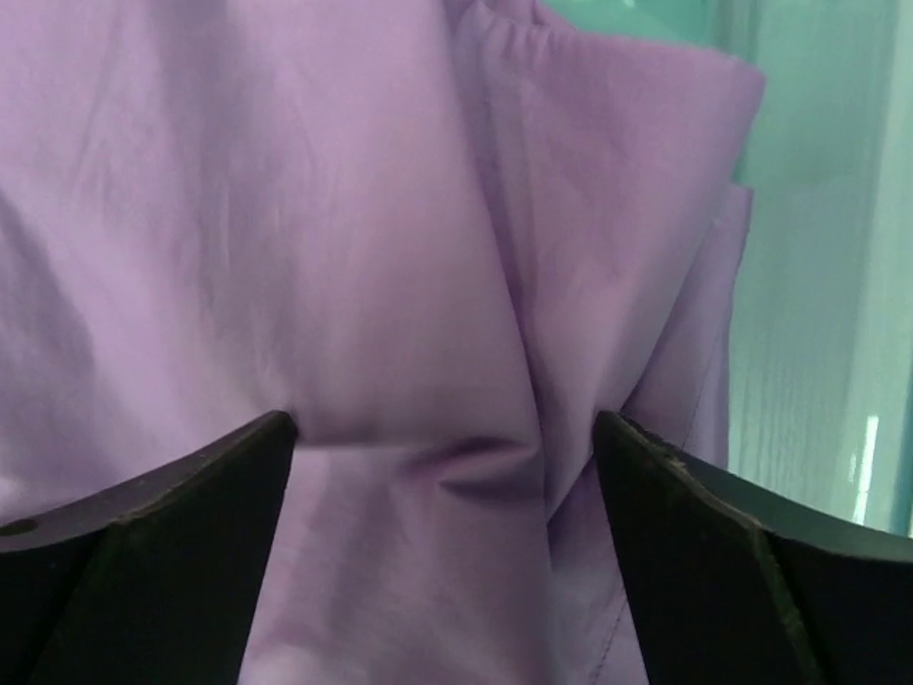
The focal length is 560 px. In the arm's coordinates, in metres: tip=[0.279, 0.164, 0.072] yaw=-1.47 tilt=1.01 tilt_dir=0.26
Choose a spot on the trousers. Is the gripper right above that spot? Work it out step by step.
Trousers: pixel (444, 463)
Going straight down, the gripper lands at: (442, 423)
Error right in the picture: about 0.001 m
Error up in the picture: about -0.011 m
Picture right, in the arm's axes = (cos(yaw), sin(yaw)) = (cos(-1.47), sin(-1.47)) = (0.101, -0.995)
Picture up, in the arm's axes = (-sin(yaw), cos(yaw)) = (0.995, 0.101)
Move = error right * picture right + error up * picture up = 0.001 * (0.101, -0.995) + (-0.011) * (0.995, 0.101) = (-0.011, -0.002) m
Target = tip + move = (0.279, 0.164) + (-0.011, -0.002) = (0.268, 0.162) m
Length of the move = sqrt((-0.011)^2 + (-0.002)^2) = 0.011 m
Lined up (within 0.02 m)? 0.011 < 0.02, so yes
